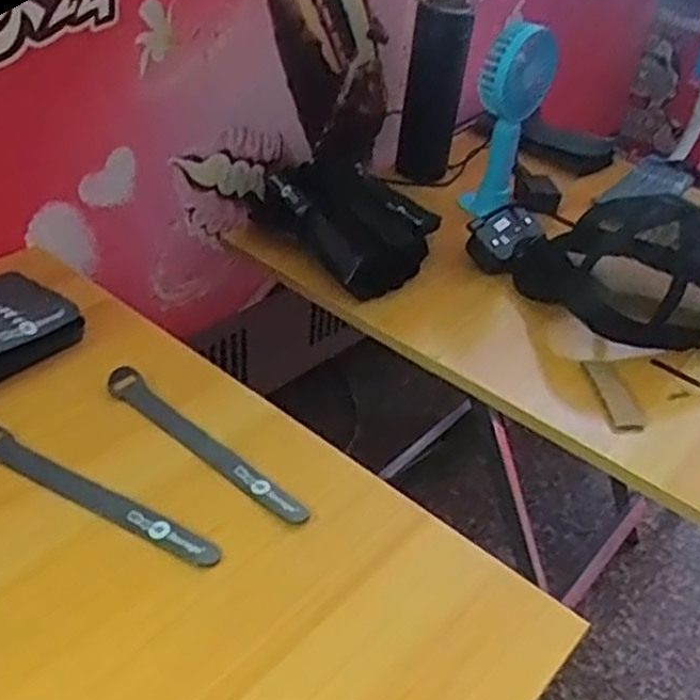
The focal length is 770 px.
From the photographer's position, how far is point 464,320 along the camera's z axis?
940mm

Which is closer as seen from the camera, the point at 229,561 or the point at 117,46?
the point at 229,561

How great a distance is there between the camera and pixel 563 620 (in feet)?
1.539

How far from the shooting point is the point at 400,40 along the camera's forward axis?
0.973 metres

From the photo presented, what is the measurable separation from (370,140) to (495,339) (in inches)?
12.92

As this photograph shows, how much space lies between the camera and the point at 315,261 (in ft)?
2.582

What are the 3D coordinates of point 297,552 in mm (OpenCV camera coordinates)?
(-34, 130, 493)

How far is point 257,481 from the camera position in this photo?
0.531 meters

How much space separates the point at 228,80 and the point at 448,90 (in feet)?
0.904

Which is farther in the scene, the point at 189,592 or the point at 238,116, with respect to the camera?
the point at 238,116

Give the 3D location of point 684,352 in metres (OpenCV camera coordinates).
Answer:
(0.328, 0.003, 0.744)

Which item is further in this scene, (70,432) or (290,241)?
(290,241)

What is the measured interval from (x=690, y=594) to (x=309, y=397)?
731 mm

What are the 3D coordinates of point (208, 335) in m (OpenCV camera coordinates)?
(-0.206, -0.021, 1.129)

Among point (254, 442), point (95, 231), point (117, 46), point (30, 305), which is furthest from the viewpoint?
point (95, 231)

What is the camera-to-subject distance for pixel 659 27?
1358 mm

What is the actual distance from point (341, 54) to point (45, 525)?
25.51 inches

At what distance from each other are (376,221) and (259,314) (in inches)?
21.68

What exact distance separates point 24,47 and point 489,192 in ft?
1.747

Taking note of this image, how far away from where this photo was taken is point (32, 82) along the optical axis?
2.266 ft

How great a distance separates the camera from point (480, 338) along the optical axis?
3.084ft

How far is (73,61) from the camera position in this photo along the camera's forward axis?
0.694m

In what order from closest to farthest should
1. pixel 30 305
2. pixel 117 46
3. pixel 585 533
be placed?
pixel 30 305, pixel 117 46, pixel 585 533
